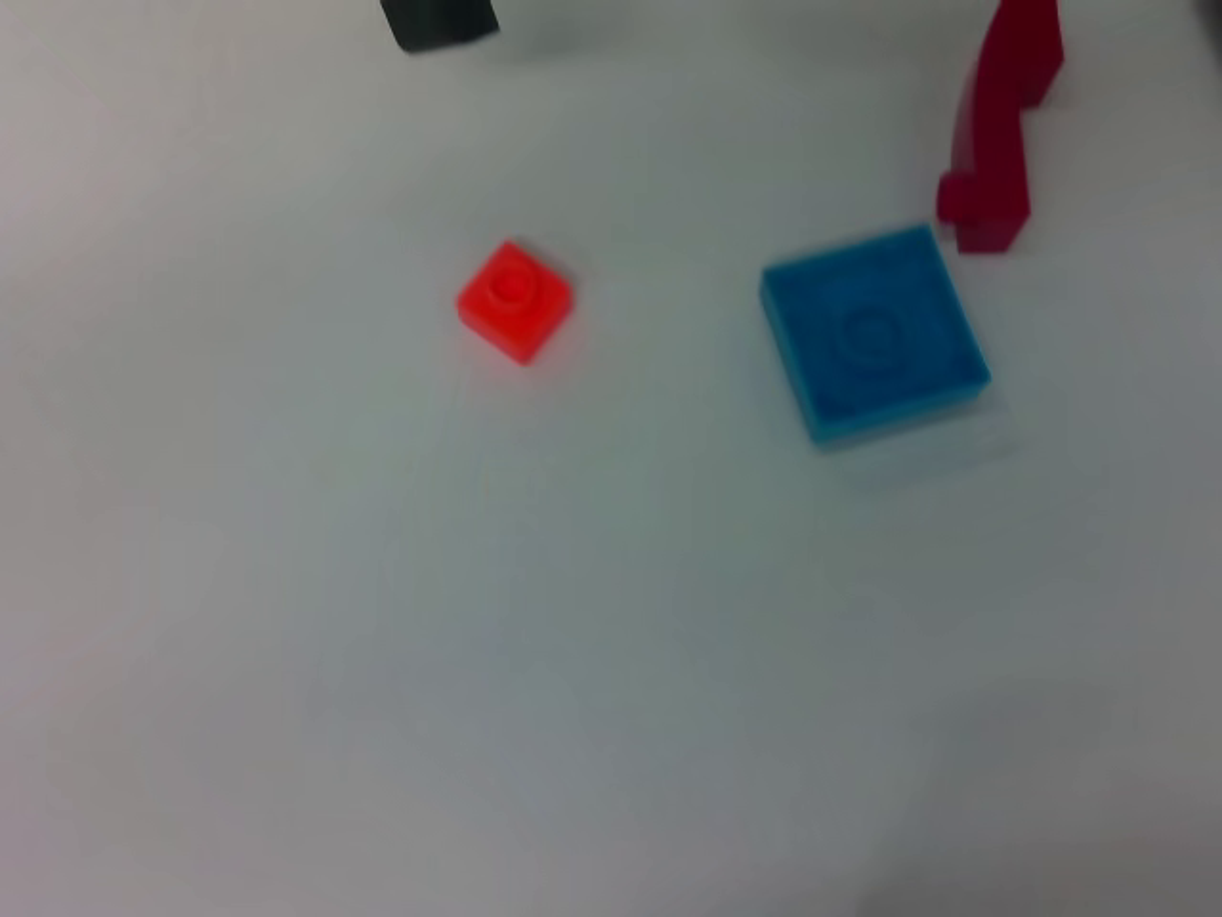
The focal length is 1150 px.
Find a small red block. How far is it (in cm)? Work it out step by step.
Location: (516, 300)
Edge pixels: (478, 274), (553, 330)
Apparent size = √((553 − 478)² + (330 − 274)²) = 94 px
True size ≈ 1.7 cm
Depth = focal length × true size ÷ apparent size = 1150 × 1.7 ÷ 94 = 20.8 cm
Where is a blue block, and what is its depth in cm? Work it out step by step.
Location: (875, 342)
Edge pixels: (783, 359), (961, 305)
Apparent size = √((961 − 783)² + (359 − 305)²) = 186 px
True size ≈ 3.4 cm
Depth = focal length × true size ÷ apparent size = 1150 × 3.4 ÷ 186 = 21.0 cm
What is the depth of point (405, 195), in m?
0.231
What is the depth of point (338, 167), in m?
0.233
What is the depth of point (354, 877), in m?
0.197
